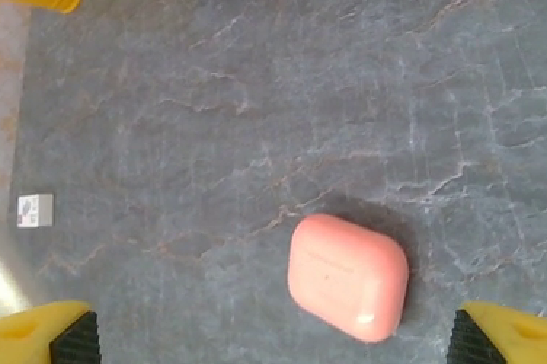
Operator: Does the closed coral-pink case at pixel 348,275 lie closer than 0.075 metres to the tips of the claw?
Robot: no
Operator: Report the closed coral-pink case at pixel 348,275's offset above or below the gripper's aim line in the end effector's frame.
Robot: down by 0.090 metres
